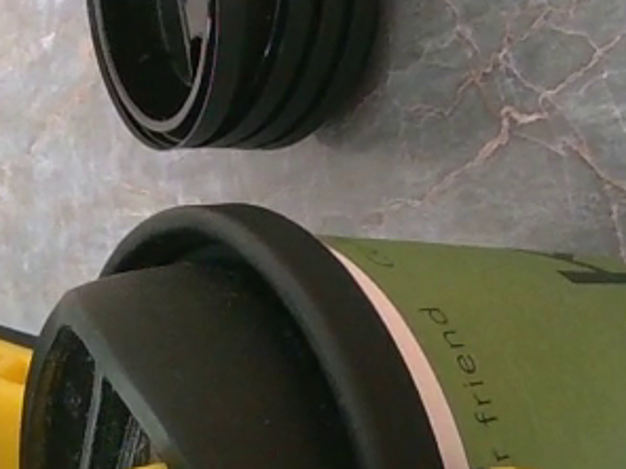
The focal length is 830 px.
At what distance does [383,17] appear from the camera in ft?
0.79

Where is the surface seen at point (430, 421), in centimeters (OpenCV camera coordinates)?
(1.3, 2.1, 9.3)

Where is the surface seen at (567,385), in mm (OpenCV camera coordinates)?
(36, 21, 116)

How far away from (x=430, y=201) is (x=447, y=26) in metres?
0.05

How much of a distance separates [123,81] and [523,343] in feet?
0.59

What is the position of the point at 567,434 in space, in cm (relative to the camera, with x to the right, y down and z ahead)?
(3.4, 2.7, 11.1)

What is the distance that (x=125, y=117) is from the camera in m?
0.26

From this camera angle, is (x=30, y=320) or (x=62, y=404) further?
(x=30, y=320)

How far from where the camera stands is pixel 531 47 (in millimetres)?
200

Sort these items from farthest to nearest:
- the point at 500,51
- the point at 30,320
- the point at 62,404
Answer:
the point at 30,320, the point at 500,51, the point at 62,404

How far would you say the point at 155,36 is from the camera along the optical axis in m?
0.27

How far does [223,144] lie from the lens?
0.785 ft

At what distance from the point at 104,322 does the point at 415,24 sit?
158 mm

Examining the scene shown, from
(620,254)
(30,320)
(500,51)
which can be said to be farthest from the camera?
(30,320)

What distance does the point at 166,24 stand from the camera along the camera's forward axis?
0.876 feet

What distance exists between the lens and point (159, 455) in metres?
0.09

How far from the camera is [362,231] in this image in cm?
25.4

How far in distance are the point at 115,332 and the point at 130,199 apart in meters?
0.29

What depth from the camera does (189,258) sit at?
0.394 ft

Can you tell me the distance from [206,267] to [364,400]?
0.03 metres

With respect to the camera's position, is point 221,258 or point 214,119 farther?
point 214,119

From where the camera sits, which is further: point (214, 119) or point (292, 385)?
point (214, 119)
